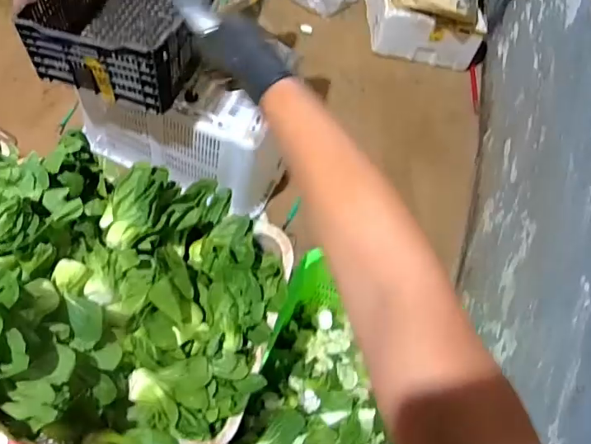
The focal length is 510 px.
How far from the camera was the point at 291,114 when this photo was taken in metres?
0.38

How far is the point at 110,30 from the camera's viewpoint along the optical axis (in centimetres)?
130.6

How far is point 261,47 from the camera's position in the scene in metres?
0.45

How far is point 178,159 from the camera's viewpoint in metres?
1.47

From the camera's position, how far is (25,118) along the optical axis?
1.68m

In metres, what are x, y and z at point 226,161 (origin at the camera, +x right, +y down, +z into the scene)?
(-0.189, -0.164, 1.377)

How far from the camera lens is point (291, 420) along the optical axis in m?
1.14

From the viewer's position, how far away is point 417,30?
192.8 cm

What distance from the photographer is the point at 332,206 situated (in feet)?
1.15

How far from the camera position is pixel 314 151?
364 mm
